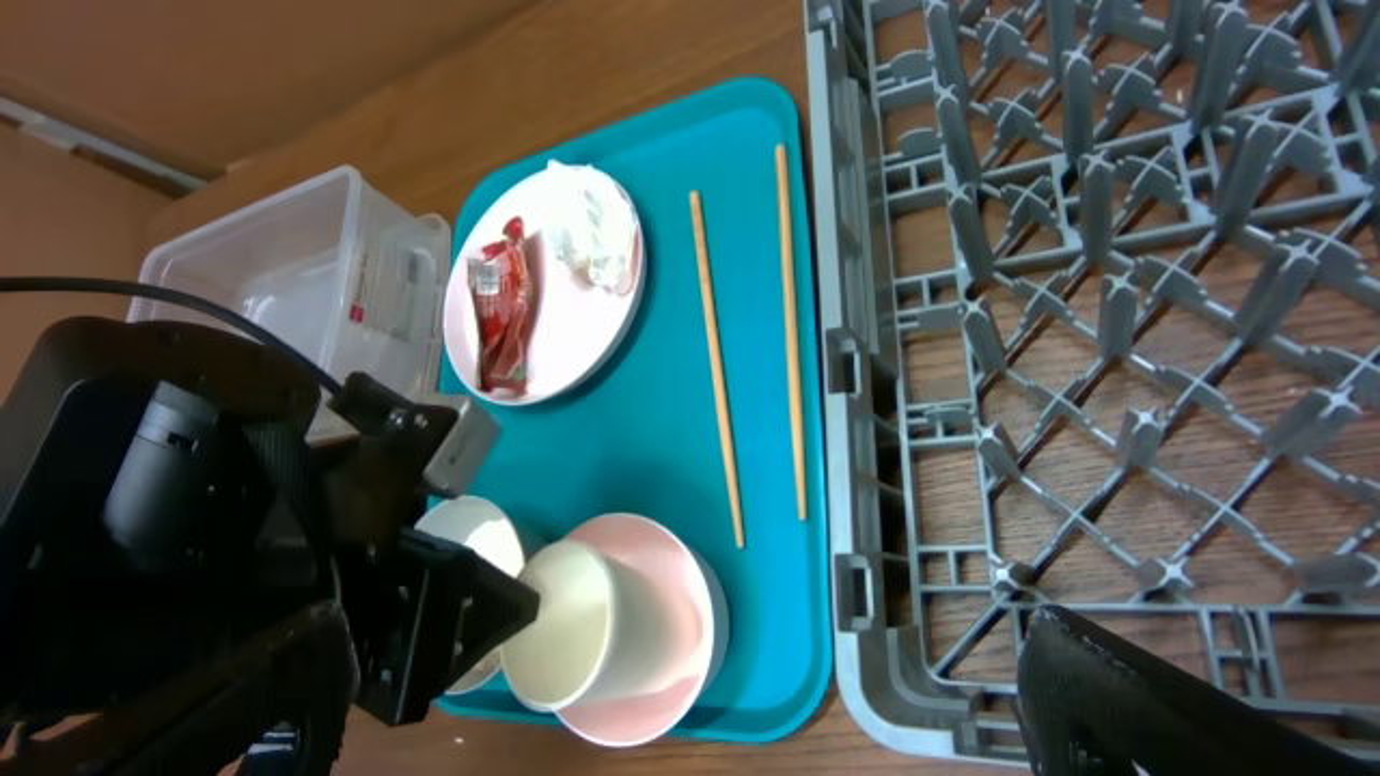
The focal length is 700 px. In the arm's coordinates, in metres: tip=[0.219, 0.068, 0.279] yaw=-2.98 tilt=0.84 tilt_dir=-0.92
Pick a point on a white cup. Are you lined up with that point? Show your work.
White cup: at (587, 656)
Spot straight below the gripper: (961, 607)
Offset right in the picture ≈ -0.159 m
Offset up in the picture ≈ -0.023 m
Picture right, in the arm's axes = (cos(yaw), sin(yaw)) = (cos(-2.98), sin(-2.98)) = (-0.987, -0.161)
Picture up, in the arm's axes = (-sin(yaw), cos(yaw)) = (0.161, -0.987)
Move = offset right × picture right + offset up × picture up = -0.159 × (-0.987, -0.161) + (-0.023) × (0.161, -0.987) = (0.153, 0.048) m
Target = tip + move = (0.219, 0.068) + (0.153, 0.048) = (0.372, 0.116) m
Length of the move = √(0.153² + 0.048²) = 0.160 m
Lined up (within 0.02 m)? 0.160 ≥ 0.02, so no
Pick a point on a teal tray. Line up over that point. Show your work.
Teal tray: at (615, 445)
Spot straight below the gripper: (961, 607)
Offset right in the picture ≈ -0.210 m
Offset up in the picture ≈ 0.100 m
Picture right, in the arm's axes = (cos(yaw), sin(yaw)) = (cos(-2.98), sin(-2.98)) = (-0.987, -0.161)
Picture up, in the arm's axes = (-sin(yaw), cos(yaw)) = (0.161, -0.987)
Move = offset right × picture right + offset up × picture up = -0.210 × (-0.987, -0.161) + 0.100 × (0.161, -0.987) = (0.223, -0.065) m
Target = tip + move = (0.219, 0.068) + (0.223, -0.065) = (0.442, 0.003) m
Length of the move = √(0.223² + (-0.065)²) = 0.232 m
Lined up already (within 0.02 m)? 0.232 ≥ 0.02, so no
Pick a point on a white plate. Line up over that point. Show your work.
White plate: at (583, 322)
Spot straight below the gripper: (961, 607)
Offset right in the picture ≈ -0.237 m
Offset up in the picture ≈ 0.192 m
Picture right, in the arm's axes = (cos(yaw), sin(yaw)) = (cos(-2.98), sin(-2.98)) = (-0.987, -0.161)
Picture up, in the arm's axes = (-sin(yaw), cos(yaw)) = (0.161, -0.987)
Move = offset right × picture right + offset up × picture up = -0.237 × (-0.987, -0.161) + 0.192 × (0.161, -0.987) = (0.265, -0.151) m
Target = tip + move = (0.219, 0.068) + (0.265, -0.151) = (0.484, -0.083) m
Length of the move = √(0.265² + (-0.151)²) = 0.305 m
Lined up already (within 0.02 m)? 0.305 ≥ 0.02, so no
